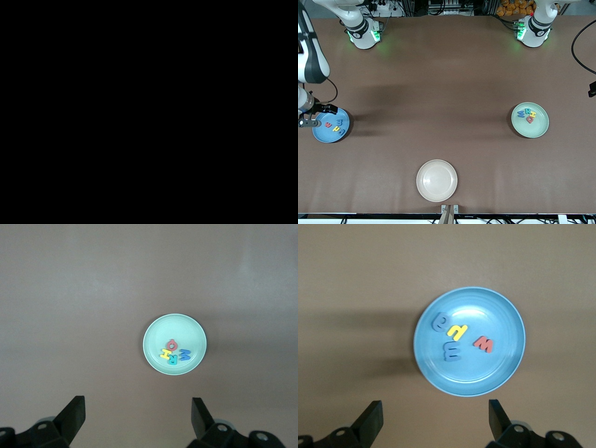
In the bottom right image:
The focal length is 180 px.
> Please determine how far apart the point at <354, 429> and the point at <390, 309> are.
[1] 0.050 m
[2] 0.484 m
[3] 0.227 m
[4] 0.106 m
3
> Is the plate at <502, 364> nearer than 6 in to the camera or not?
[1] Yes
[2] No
2
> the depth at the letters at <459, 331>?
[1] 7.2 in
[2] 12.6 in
2
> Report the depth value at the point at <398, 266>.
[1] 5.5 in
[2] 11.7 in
2
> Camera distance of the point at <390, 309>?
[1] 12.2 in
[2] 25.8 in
1
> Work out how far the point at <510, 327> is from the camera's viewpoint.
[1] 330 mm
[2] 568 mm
1
